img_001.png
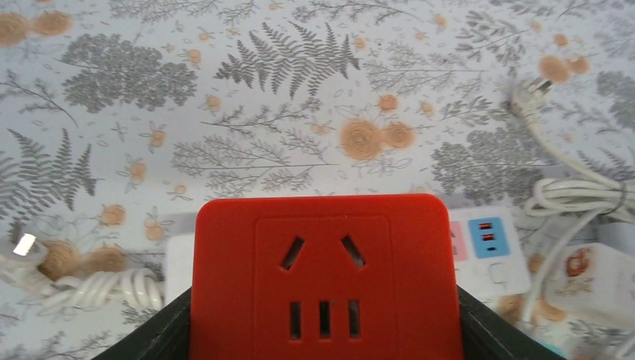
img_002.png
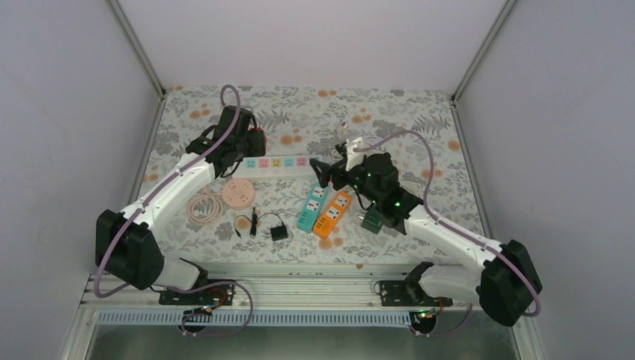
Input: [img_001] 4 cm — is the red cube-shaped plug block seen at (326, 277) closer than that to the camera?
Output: No.
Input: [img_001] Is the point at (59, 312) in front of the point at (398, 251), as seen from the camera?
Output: No.
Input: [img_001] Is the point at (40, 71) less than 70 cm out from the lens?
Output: Yes.
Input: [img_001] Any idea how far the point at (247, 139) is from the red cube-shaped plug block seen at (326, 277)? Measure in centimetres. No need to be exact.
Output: 26 cm.
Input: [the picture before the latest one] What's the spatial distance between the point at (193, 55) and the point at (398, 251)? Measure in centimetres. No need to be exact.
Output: 33 cm.
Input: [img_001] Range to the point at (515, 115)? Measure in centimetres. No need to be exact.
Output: 37 cm.
